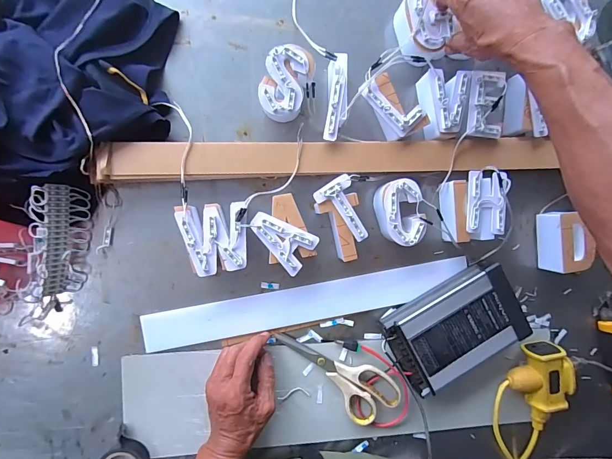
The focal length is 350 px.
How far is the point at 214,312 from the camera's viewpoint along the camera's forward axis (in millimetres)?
466

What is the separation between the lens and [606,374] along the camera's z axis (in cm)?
54.4

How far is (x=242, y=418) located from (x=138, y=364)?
0.161m

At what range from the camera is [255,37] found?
46.7 cm

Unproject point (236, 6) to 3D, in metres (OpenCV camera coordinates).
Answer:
(-0.092, -0.296, 0.465)

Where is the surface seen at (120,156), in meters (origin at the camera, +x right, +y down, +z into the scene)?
(-0.224, -0.088, 0.425)

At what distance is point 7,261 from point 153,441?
0.967ft

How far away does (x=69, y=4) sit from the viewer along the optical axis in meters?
0.426

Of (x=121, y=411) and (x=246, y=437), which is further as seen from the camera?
(x=121, y=411)

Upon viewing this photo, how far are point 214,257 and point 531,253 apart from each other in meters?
0.461

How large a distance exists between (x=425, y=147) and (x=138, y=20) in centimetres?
39.7

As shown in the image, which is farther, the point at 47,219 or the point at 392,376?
the point at 392,376

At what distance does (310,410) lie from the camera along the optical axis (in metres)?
0.487

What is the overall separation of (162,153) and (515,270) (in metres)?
0.524

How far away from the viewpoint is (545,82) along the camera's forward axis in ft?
1.015

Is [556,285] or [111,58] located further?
[556,285]

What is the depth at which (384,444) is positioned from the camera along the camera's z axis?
0.505 metres

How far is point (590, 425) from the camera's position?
53.7 centimetres

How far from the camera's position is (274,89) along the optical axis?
0.428 metres

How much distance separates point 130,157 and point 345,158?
0.878 feet

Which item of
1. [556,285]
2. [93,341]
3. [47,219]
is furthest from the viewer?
[556,285]

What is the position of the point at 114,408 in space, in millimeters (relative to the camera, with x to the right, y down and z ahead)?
(-250, 234, 461)

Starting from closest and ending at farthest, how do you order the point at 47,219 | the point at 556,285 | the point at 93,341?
1. the point at 47,219
2. the point at 93,341
3. the point at 556,285
